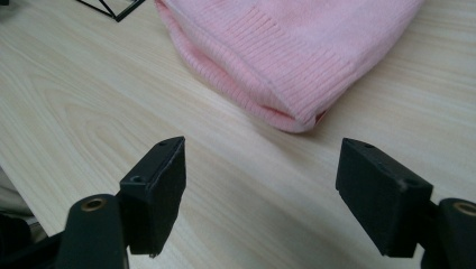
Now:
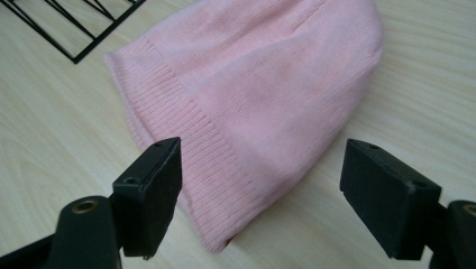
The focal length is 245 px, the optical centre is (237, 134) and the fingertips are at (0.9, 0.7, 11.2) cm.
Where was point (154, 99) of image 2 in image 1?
[213, 14]
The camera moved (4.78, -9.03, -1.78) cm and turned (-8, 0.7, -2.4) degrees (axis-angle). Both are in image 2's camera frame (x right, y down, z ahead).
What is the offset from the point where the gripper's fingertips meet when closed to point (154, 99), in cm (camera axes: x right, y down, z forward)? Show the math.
In image 1: (213, 14)
Lens distortion: small
Corrected for the turn = (213, 14) rotated by (8, -0.7, 2.4) degrees = (214, -33)
Shift in y = -33 - 99 = -132 px
Pixels from centre = -33 - 134 = -167 px
Depth = (focal length × move down - pixels from centre × move ahead) / shift = (245 × (-9.03) - (-167) × (-1.78)) / (-132) = (-2212.35 - 297.26) / (-132) = -2509.61 / (-132) = 19.0 cm
Right of the camera = (x - centre x) × depth / focal length = (154 - 237) × 19.0 / 245 = -6.4 cm
Down from the camera = (y - centre y) × depth / focal length = (99 - 134) × 19.0 / 245 = -2.7 cm
Offset = (right, down, depth) - fingertips = (-6.4, -2.7, 19.0) - (0.9, 0.7, 11.2) = (-7.3, -3.4, 7.8) cm
Between the fingers? no
